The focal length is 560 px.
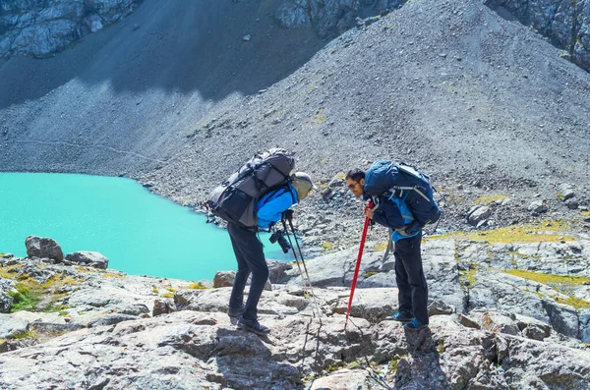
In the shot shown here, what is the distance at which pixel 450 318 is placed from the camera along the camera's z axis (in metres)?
7.71

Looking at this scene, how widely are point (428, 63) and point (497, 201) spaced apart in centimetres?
2058

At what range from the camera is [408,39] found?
5091 centimetres

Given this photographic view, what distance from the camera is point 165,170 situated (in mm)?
53938

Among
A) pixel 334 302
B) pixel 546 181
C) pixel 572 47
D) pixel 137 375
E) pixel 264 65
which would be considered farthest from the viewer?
pixel 264 65

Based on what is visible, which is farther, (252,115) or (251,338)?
(252,115)

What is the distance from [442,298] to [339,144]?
3201cm

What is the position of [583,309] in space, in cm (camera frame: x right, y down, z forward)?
(635, 253, 1243)

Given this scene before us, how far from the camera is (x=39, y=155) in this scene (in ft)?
212

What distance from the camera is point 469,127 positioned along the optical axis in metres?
39.8

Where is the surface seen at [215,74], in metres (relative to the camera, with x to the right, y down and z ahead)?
(-9.14, -13.97, 65.25)

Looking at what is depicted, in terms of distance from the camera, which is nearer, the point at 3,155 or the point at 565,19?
the point at 565,19

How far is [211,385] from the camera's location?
247 inches

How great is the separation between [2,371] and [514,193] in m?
29.5

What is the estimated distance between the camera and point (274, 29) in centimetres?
6750

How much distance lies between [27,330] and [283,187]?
220 inches

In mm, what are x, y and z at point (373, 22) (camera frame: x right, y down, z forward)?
(7983, -17672, 57688)

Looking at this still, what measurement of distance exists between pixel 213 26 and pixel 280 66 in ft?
44.2

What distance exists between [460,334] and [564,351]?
1.21 metres

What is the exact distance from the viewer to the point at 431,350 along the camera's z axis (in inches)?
271

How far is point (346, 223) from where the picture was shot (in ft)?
109

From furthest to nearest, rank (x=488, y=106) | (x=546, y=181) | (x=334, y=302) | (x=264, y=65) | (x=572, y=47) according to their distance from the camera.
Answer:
(x=264, y=65), (x=572, y=47), (x=488, y=106), (x=546, y=181), (x=334, y=302)
